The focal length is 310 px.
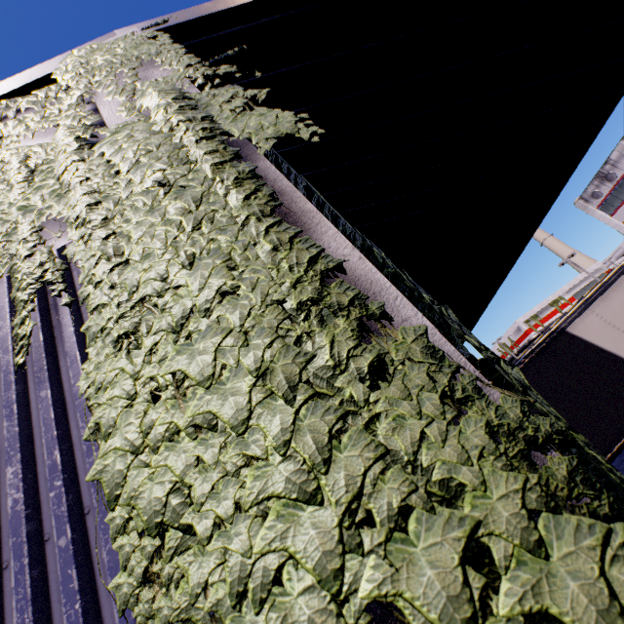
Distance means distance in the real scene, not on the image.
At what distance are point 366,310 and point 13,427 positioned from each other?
5.49ft

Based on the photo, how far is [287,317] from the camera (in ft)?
3.66

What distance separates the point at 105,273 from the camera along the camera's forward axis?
161 centimetres

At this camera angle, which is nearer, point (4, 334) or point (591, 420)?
point (4, 334)

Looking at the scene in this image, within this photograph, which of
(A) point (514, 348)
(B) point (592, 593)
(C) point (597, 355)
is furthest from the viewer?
(A) point (514, 348)

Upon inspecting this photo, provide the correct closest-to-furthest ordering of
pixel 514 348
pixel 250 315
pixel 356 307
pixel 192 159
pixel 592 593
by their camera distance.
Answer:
pixel 592 593 < pixel 356 307 < pixel 250 315 < pixel 192 159 < pixel 514 348

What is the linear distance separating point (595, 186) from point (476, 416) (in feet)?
173

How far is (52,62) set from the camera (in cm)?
321

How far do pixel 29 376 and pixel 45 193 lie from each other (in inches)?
61.0

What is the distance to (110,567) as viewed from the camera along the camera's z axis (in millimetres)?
1092

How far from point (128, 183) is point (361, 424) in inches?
64.8

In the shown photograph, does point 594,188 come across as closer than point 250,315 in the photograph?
No

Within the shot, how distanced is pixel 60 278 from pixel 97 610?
5.26 ft

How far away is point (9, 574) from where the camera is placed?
44.7 inches

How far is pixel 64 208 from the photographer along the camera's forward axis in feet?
6.76

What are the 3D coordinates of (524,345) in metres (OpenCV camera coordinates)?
(41.86, 6.64, 61.59)

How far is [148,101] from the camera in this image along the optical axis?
2088mm

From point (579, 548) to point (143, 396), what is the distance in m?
1.36

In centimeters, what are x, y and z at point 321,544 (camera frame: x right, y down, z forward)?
(2, 55, 74)

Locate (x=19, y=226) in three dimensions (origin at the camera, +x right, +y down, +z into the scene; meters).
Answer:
(-1.93, -0.56, 2.06)

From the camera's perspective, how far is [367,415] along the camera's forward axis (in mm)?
920

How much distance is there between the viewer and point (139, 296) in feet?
4.28

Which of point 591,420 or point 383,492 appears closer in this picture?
point 383,492
